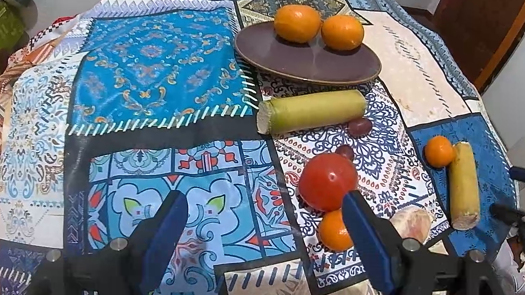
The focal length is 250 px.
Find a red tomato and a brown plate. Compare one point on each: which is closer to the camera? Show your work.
Red tomato: at (329, 175), depth ≈ 18.4 cm
Brown plate: at (313, 61), depth ≈ 32.0 cm
Depths: 18.4 < 32.0
Answer: red tomato
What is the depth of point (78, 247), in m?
0.164
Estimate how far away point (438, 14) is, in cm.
167.2
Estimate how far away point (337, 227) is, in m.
0.173
